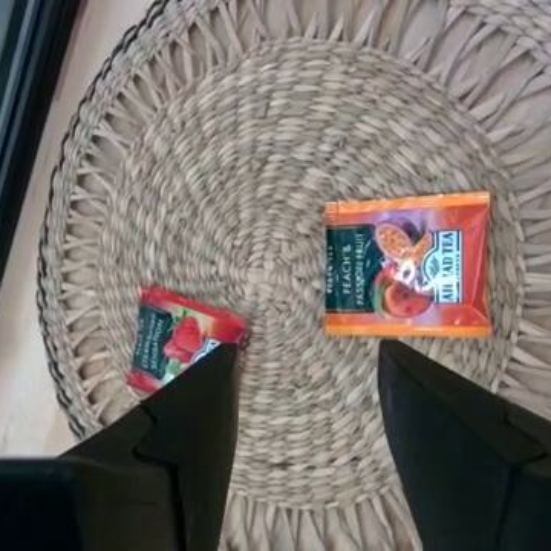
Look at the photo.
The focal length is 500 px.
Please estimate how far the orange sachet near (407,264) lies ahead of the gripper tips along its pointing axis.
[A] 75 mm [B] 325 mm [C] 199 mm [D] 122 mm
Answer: D
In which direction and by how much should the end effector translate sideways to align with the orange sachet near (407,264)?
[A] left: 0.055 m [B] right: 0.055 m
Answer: B
